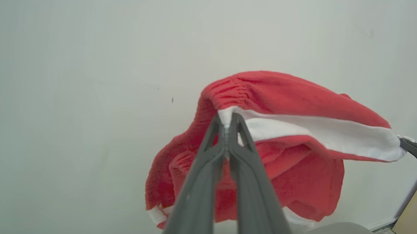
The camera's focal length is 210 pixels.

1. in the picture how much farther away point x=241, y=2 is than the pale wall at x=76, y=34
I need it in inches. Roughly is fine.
2 inches
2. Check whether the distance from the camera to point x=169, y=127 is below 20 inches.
Yes
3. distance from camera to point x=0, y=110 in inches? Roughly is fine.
10 inches
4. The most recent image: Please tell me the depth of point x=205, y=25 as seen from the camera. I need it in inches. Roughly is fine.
11 inches
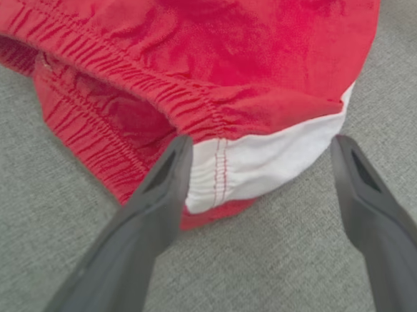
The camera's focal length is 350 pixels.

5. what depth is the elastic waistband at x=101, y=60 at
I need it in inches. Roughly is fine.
5 inches
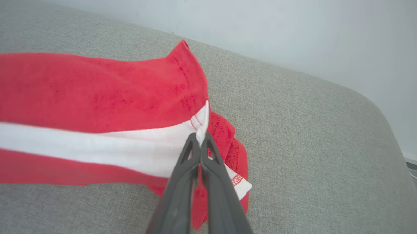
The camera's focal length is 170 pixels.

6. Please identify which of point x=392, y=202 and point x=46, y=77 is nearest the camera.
Point x=46, y=77
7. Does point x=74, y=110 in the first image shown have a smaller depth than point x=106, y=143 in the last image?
No
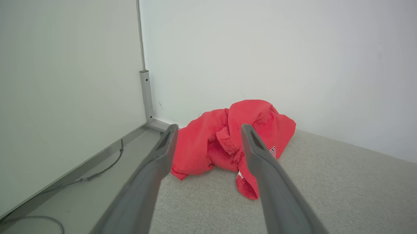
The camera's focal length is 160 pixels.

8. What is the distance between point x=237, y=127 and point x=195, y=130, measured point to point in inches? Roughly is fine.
3 inches
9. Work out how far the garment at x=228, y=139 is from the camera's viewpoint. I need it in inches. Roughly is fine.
10 inches
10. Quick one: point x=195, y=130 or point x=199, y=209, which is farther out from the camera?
Point x=195, y=130
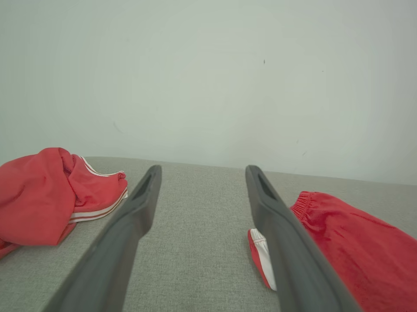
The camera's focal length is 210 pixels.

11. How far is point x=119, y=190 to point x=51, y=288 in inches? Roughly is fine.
5 inches
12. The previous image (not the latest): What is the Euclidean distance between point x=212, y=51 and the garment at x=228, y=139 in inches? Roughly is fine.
18 inches
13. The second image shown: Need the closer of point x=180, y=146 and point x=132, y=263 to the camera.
Point x=132, y=263
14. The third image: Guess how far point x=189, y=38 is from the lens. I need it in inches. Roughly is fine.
16 inches
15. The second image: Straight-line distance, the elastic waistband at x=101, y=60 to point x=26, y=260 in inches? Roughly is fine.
3 inches
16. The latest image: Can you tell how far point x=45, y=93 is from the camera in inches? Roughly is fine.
21 inches
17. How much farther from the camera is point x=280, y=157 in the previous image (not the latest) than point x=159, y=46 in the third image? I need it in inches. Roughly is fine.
4 inches
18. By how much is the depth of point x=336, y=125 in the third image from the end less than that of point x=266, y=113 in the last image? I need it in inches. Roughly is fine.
13 inches
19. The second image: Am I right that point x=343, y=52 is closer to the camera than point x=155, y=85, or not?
No
